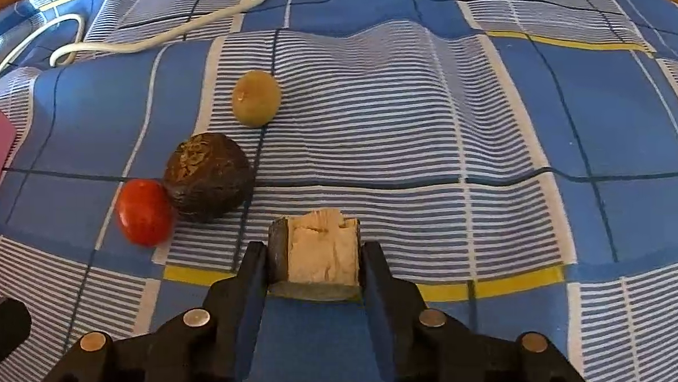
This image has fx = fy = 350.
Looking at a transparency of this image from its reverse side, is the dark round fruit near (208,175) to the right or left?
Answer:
Right
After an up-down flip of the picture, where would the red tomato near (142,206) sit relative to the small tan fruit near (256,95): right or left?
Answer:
Left
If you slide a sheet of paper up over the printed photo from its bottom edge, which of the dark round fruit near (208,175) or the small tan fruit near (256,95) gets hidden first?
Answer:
The dark round fruit
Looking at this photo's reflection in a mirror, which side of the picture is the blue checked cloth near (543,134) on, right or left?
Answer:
Left
